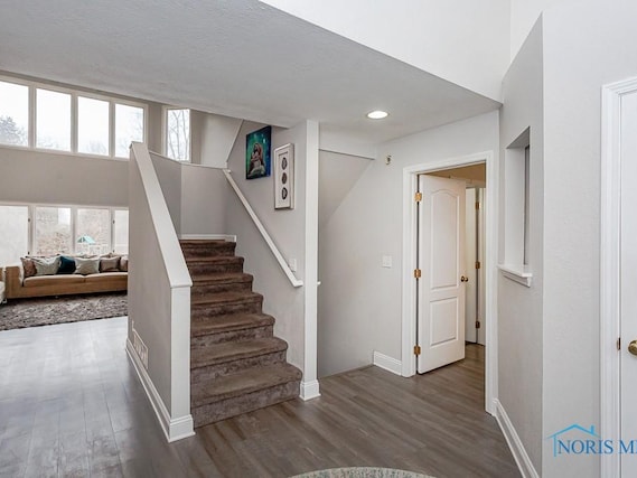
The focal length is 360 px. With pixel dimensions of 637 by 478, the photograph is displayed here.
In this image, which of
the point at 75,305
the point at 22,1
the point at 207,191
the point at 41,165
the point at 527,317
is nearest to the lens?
the point at 22,1

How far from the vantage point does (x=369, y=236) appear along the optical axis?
157 inches

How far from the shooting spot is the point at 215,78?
2.26 meters

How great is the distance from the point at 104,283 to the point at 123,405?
18.1ft

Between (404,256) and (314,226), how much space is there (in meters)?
1.02

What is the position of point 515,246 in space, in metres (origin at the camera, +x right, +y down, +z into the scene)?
(1.40, 0.06, 2.60)

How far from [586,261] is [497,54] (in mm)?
1672

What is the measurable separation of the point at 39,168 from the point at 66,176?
0.50 metres

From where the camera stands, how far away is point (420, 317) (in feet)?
11.8

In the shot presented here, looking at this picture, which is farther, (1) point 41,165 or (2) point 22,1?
(1) point 41,165

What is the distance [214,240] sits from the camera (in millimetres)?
4945

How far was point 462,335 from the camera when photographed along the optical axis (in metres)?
4.05

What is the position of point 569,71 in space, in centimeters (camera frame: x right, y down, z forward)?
(123, -82, 179)

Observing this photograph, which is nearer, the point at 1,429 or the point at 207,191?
the point at 1,429

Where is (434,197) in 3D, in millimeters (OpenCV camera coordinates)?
(1164, -415, 3640)

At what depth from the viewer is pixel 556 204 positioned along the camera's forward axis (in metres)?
1.83

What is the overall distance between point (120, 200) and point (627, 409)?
960cm

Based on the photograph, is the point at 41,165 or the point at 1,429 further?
the point at 41,165

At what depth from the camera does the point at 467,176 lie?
4095 mm

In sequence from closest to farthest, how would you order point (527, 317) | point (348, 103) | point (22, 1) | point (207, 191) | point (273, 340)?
point (22, 1) → point (527, 317) → point (348, 103) → point (273, 340) → point (207, 191)

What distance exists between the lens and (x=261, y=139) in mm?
3738

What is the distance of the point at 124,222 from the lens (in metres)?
8.93

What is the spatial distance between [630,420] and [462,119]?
7.52ft
